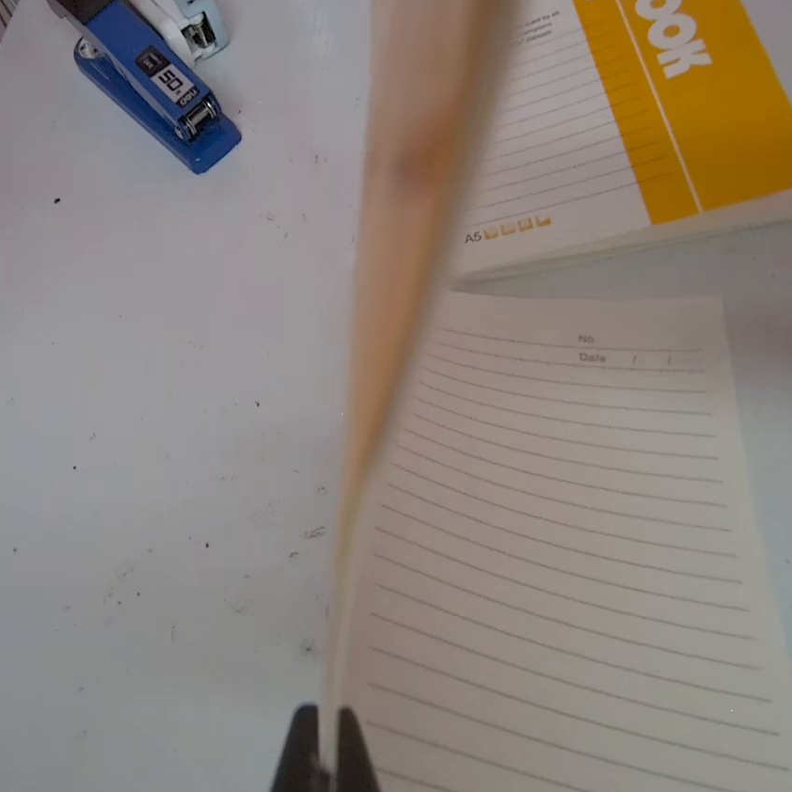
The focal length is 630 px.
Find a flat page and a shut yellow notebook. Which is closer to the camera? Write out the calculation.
Flat page: pixel (564, 565), depth ≈ 21.3 cm
Shut yellow notebook: pixel (673, 48), depth ≈ 27.1 cm
Depths: 21.3 < 27.1
Answer: flat page
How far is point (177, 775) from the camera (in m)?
0.216
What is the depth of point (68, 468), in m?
0.278
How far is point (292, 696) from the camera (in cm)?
21.7
